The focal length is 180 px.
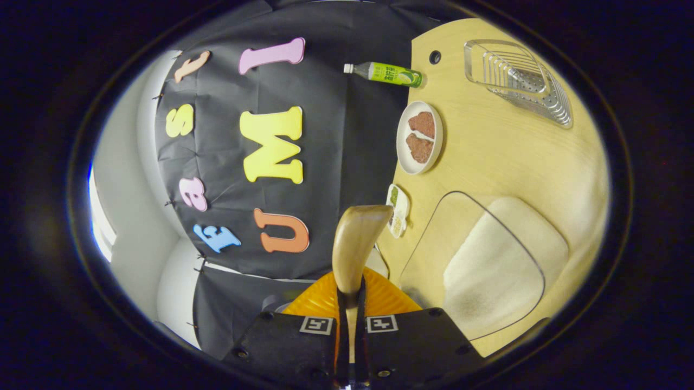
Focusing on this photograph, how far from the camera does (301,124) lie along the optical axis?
60.9cm

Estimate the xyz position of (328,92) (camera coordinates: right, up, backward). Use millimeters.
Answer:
(-68, 449, -535)

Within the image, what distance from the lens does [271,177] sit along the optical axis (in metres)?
0.729

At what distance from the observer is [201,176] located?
0.690 metres

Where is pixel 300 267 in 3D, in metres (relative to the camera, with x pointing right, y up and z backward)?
(-0.281, -0.467, -0.940)

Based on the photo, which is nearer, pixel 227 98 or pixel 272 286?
pixel 227 98

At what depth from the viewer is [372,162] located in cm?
68.4

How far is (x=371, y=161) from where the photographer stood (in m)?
0.680

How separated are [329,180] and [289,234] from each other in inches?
15.91

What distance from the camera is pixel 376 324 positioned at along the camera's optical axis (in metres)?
0.059

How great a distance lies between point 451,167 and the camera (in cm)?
32.8

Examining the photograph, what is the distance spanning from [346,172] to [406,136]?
303 mm

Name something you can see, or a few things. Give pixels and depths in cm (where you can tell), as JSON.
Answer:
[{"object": "wooden spoon", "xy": [355, 238], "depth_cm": 9.5}, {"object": "clear ridged dish", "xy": [515, 78]}, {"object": "green bottle", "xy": [387, 73], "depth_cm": 32.3}, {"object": "small tray", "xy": [397, 210]}]

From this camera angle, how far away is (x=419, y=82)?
342mm

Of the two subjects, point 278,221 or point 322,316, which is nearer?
point 322,316

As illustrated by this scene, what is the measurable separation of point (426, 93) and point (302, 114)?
1.486 ft

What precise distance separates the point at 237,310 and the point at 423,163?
1.346m

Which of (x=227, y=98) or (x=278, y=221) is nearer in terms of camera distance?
(x=227, y=98)
